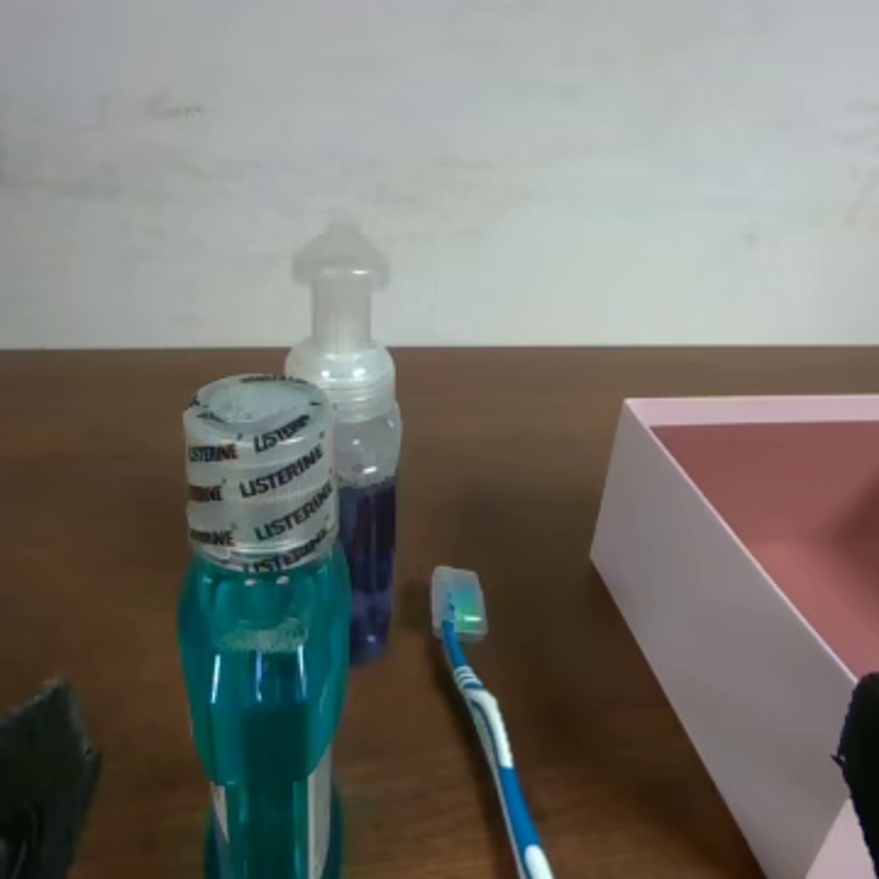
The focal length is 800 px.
**If I crop the image to keep only what lies left of the gripper, will the mouthwash bottle at (264, 599) still be in the crop?**
Yes

**If this photo were flipped horizontally, would the mouthwash bottle at (264, 599) appear on the right or left side of the gripper?**
Right

